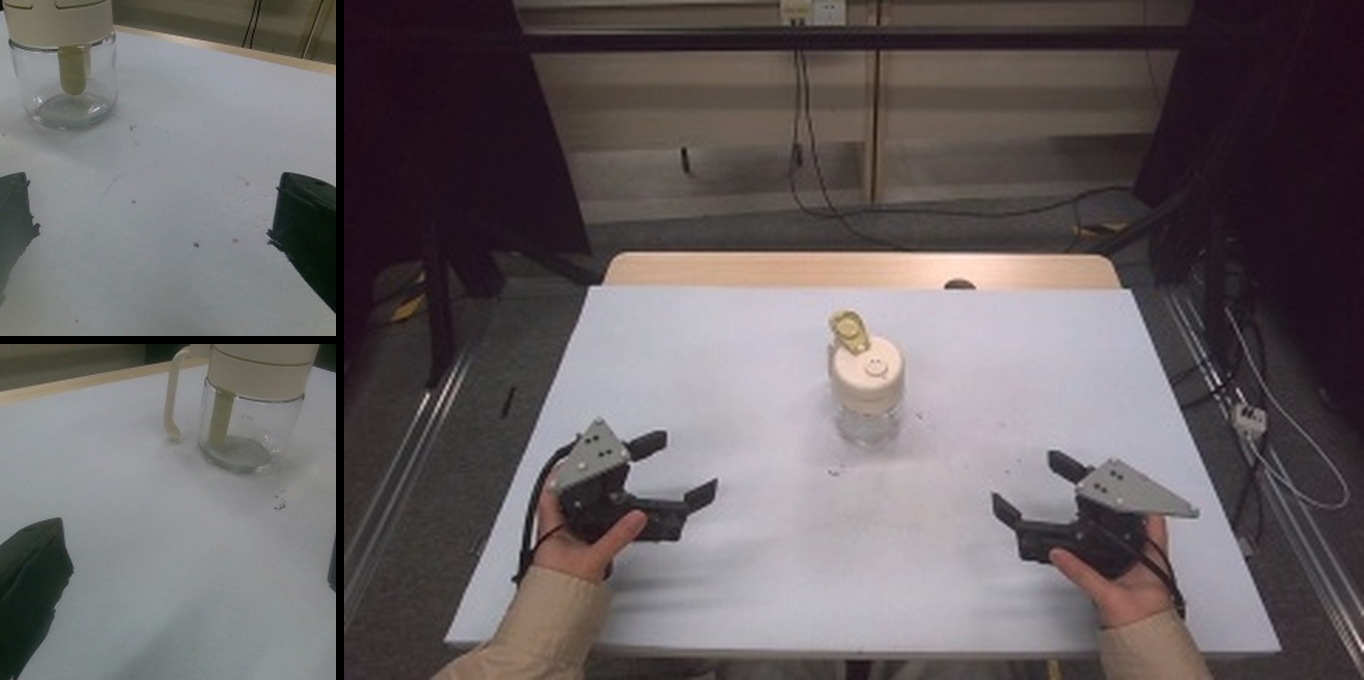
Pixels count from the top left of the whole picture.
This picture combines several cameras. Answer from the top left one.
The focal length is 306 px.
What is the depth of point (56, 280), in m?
0.150
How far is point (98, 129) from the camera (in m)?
0.257
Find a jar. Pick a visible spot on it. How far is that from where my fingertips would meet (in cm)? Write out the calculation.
Where the fingertips would meet: at (148, 185), depth ~ 11.2 cm
Jar: at (63, 75), depth ~ 22.4 cm
Forward = object depth - fingertip depth = 22.4 - 11.2 = 11.2 cm
Right of the fingertips ~ -5.3 cm
Down from the fingertips ~ -7.5 cm
Total distance = sqrt(forward**2 + right**2 + down**2) = sqrt(11.2**2 + (-5.3)**2 + (-7.5)**2) = 14.5 cm
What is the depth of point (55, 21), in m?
0.200
